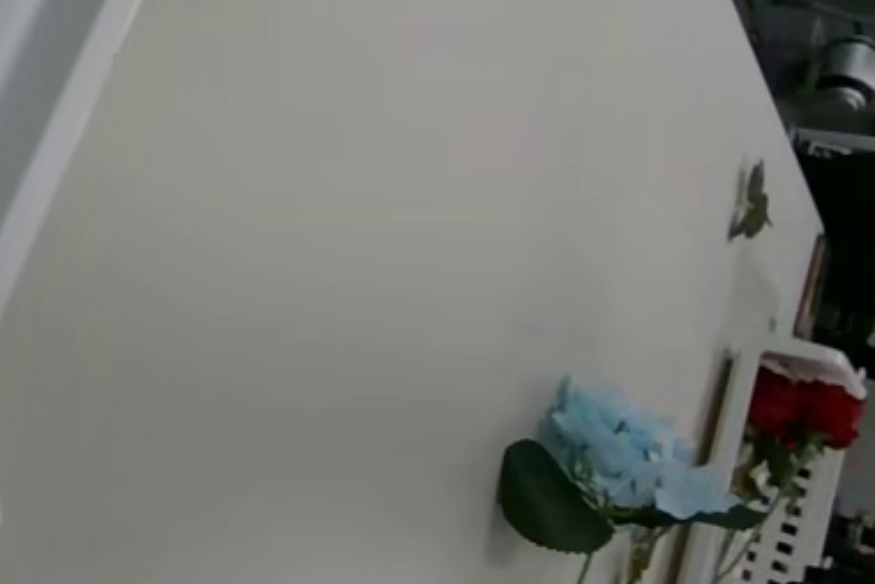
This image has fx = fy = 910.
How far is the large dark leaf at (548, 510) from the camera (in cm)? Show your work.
Physical size ≈ 8.1 cm
Edges: (503, 459), (585, 553)
Size in the image = √((585 - 503)² + (553 - 459)²) = 125 px
Depth = focal length · physical size / size in the image = 910 · 8.1 / 125 = 59.0 cm
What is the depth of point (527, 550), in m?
0.697
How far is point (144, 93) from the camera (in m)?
0.347
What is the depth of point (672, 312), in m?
0.888
